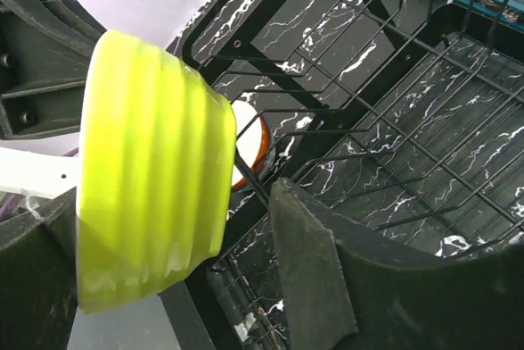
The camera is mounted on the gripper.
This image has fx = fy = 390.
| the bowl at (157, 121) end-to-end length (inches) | 3 |
